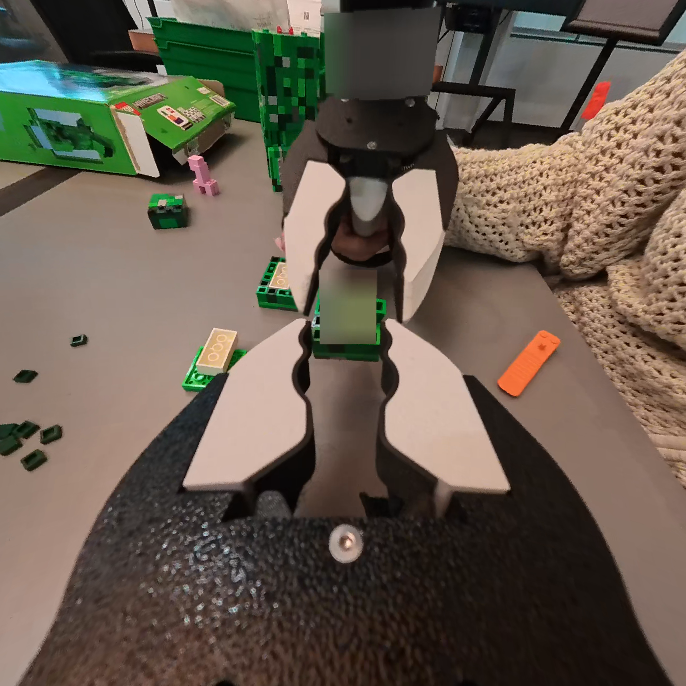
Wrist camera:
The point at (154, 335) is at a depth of 210 millimetres.
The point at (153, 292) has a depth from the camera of 241 millimetres.
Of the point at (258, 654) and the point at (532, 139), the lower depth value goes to the point at (258, 654).
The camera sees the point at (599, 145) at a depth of 236 millimetres.
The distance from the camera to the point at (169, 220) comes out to 301 millimetres.
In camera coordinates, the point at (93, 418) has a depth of 167 millimetres.
